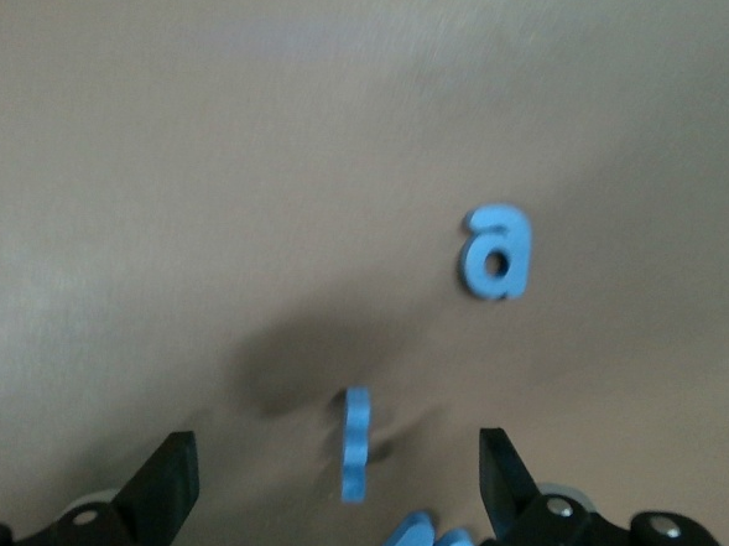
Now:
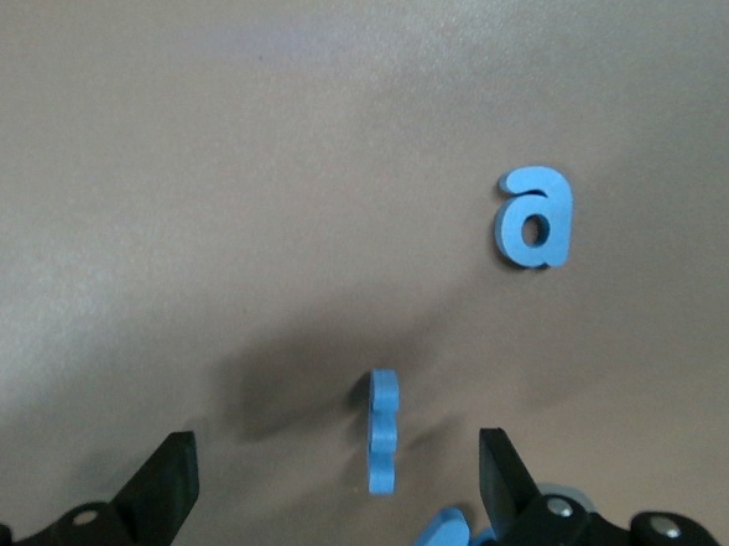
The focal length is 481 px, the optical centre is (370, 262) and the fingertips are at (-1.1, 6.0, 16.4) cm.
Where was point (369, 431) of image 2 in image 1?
[342, 445]
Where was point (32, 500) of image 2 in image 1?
[34, 490]
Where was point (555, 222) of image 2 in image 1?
[515, 256]
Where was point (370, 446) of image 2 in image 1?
[343, 459]
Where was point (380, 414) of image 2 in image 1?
[352, 430]
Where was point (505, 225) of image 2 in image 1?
[469, 260]
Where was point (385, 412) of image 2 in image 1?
[357, 429]
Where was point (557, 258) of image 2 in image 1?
[517, 288]
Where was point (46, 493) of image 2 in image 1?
[48, 482]
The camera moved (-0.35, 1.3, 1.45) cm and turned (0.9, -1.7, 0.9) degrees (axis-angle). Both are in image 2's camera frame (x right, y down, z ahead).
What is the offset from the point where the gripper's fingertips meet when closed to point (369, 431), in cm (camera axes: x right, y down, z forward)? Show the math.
In image 1: (342, 445)
Lens distortion: small
Corrected for the turn = (342, 445) rotated by (-0.9, 1.7, -0.9) degrees = (359, 454)
Disparity in y = 454 − 431 = 23 px
Pixels from centre = 454 − 262 = 192 px
Depth = (focal length × move down − pixels from centre × move ahead) ÷ disparity = (481 × 1.3 − 192 × 1.45) ÷ 23 = (625.3 − 278.4) ÷ 23 = 346.9 ÷ 23 = 15.1 cm
Right of the camera = (x − centre x) × depth ÷ focal length = (369 − 370) × 15.1 ÷ 481 = 0.0 cm
Down from the camera = (y − centre y) × depth ÷ focal length = (431 − 262) × 15.1 ÷ 481 = 5.3 cm
From the fingertips = (right, down, depth) − fingertips = (0.0, 5.3, 15.1) − (-1.1, 6.0, 16.4) = (1.1, -0.7, -1.3) cm
Between the fingers? yes
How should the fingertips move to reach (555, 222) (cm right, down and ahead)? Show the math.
In image 1: (515, 256)
Lens distortion: small
Corrected for the turn = (515, 256) rotated by (-0.9, 1.7, -0.9) degrees = (531, 261)
Disparity in y = 261 − 222 = 39 px
Pixels from centre = 261 − 262 = -1 px
Depth = (focal length × move down − pixels from centre × move ahead) ÷ disparity = (481 × 1.3 − (-1) × 1.45) ÷ 39 = (625.3 − (-1.45)) ÷ 39 = 626.75 ÷ 39 = 16.1 cm
Right of the camera = (x − centre x) × depth ÷ focal length = (555 − 370) × 16.1 ÷ 481 = 6.2 cm
Down from the camera = (y − centre y) × depth ÷ focal length = (222 − 262) × 16.1 ÷ 481 = -1.3 cm
From the fingertips = (right, down, depth) − fingertips = (6.2, -1.3, 16.1) − (-1.1, 6.0, 16.4) = (7.3, -7.3, -0.3) cm
Between the fingers? no
